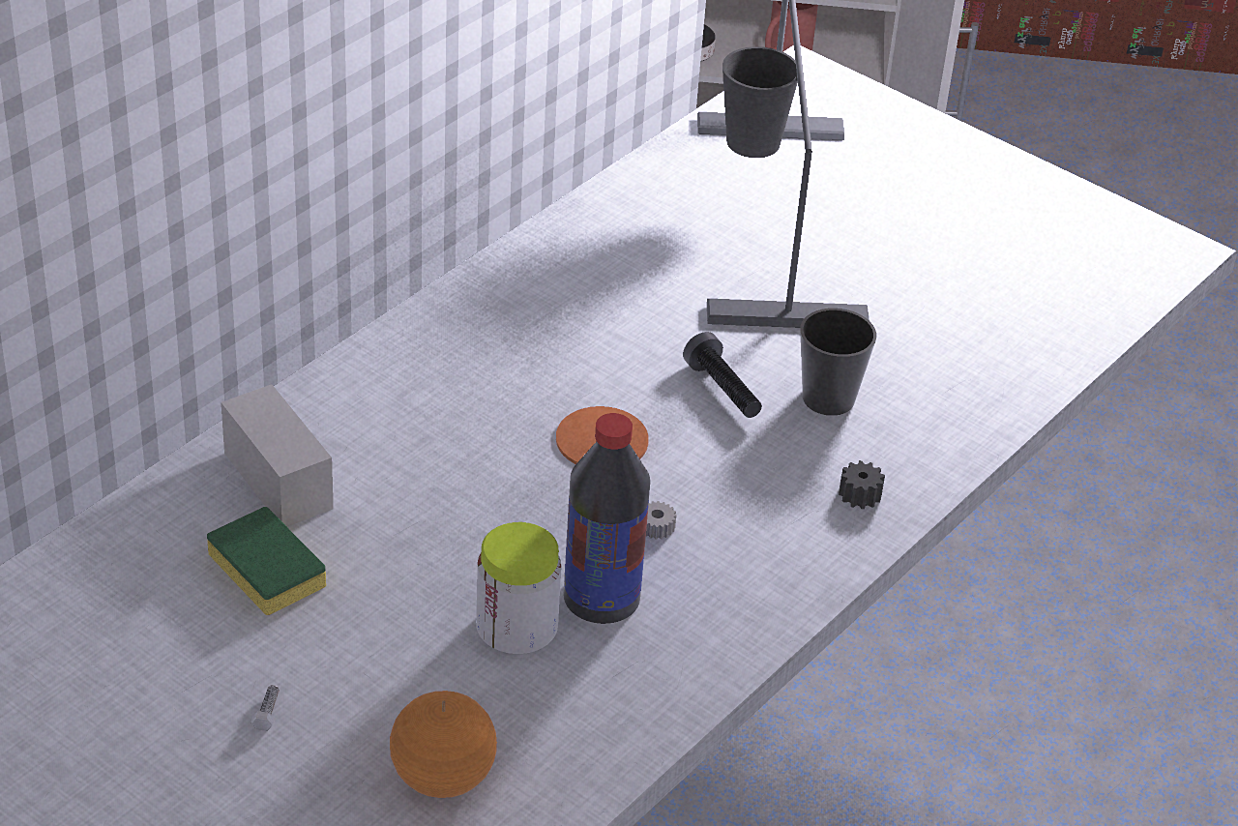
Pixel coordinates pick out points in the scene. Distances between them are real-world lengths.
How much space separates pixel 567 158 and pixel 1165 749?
1174 mm

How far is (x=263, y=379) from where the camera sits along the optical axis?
2509 millimetres

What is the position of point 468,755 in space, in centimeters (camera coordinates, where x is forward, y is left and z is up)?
(187.3, 11.6, -26.5)

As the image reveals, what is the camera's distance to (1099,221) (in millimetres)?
2555

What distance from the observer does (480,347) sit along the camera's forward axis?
234.2 centimetres

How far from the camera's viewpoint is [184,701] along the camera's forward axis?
6.489ft

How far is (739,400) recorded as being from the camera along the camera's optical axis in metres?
2.27

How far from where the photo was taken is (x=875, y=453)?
2257 millimetres

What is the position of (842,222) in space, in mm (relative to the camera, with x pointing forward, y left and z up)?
(2529, -234, 199)

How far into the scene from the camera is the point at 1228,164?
14.069 ft

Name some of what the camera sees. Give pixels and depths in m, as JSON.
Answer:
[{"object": "block", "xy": [278, 455], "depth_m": 2.118}, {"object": "cup", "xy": [757, 99], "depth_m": 2.387}]

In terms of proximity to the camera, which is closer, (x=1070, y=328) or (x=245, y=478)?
(x=245, y=478)

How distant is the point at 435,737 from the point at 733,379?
1.840 ft

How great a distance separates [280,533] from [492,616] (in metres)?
0.22

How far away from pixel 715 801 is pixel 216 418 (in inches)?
38.41

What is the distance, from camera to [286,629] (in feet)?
6.71

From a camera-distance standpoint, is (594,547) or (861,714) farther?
(861,714)

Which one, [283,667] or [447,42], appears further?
[447,42]
